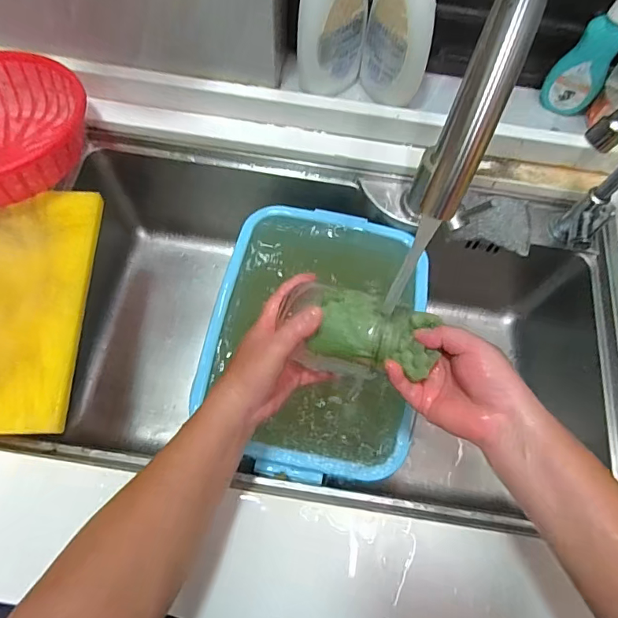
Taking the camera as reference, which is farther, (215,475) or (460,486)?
(460,486)

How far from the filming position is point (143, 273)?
2.566 ft

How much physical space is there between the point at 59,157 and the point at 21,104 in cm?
18.2

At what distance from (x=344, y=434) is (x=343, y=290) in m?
0.19

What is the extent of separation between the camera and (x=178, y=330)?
76.1 cm

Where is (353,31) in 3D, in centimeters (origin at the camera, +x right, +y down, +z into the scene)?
(5.4, -33.0, 54.1)

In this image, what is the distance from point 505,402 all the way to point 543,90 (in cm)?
47.2

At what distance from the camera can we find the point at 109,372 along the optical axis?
0.72 m

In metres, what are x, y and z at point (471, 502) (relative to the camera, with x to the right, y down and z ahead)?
(0.231, 0.273, 0.655)

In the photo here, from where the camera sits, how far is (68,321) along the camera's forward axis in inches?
19.49

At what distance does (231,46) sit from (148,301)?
1.357ft

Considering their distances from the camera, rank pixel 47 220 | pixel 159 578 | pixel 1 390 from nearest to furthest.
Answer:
1. pixel 159 578
2. pixel 1 390
3. pixel 47 220

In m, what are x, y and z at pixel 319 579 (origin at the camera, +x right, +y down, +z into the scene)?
(0.010, 0.244, 0.423)

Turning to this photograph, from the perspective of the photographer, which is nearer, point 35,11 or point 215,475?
point 215,475

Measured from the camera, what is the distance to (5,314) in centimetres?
48.9

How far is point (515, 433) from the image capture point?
345 mm

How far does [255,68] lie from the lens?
56.1cm

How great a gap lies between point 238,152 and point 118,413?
430 millimetres

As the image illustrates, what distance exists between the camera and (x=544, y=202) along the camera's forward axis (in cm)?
63.3

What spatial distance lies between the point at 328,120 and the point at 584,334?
1.432 feet

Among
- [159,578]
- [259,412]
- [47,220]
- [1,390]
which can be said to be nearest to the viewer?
[159,578]

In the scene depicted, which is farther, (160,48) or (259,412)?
(160,48)

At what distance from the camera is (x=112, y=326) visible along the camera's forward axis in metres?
0.74
